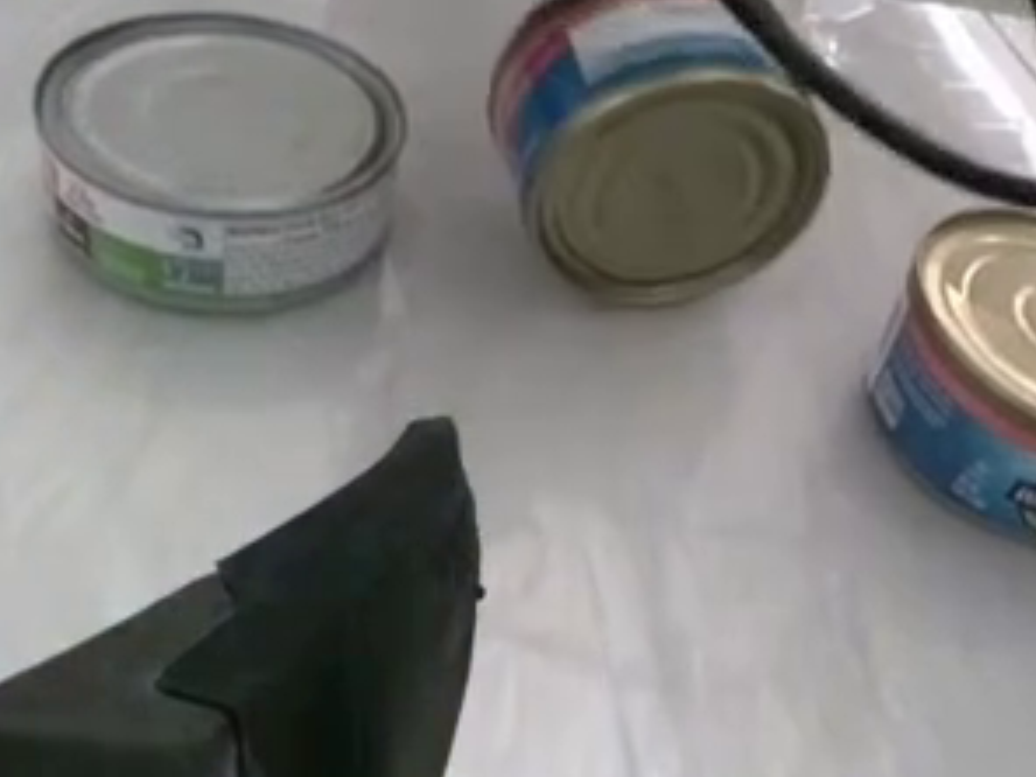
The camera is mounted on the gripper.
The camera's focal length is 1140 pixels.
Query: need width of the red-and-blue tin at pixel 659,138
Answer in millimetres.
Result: About 73 mm.
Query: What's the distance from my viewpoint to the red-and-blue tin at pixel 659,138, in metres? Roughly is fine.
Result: About 0.27 m.
